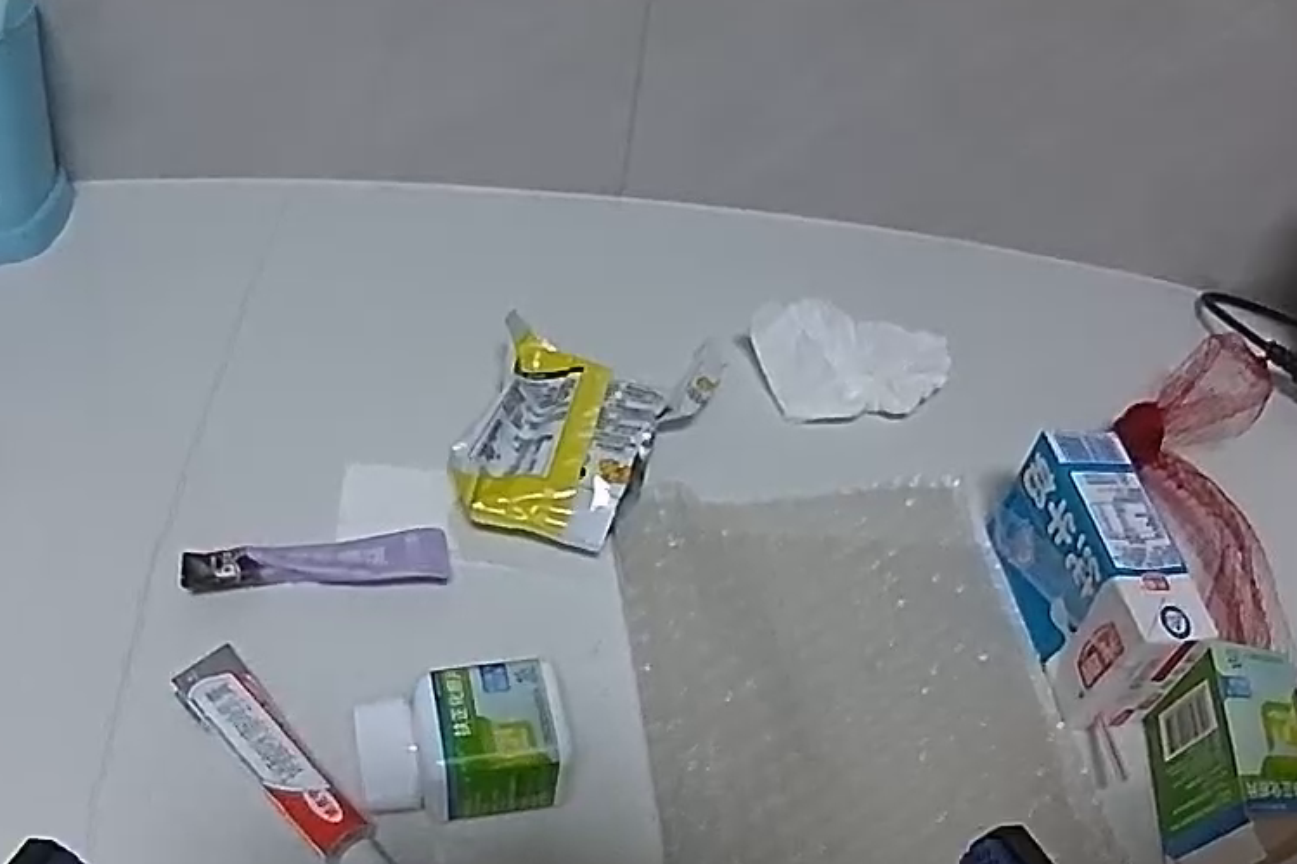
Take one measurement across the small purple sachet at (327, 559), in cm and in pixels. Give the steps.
True span ≈ 10.6 cm
Edges: (180, 565), (450, 555)
Span in pixels = √((450 − 180)² + (565 − 555)²) = 270 px
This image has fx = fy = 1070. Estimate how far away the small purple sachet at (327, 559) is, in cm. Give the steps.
Distance = focal length × true span / span in pixels = 1070 × 10.6 / 270 = 42.0 cm
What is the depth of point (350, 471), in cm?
44.9
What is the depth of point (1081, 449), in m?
0.401
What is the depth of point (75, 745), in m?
0.359
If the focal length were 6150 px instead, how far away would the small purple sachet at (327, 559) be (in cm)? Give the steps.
Distance = focal length × true span / span in pixels = 6150 × 10.6 / 270 = 241.4 cm
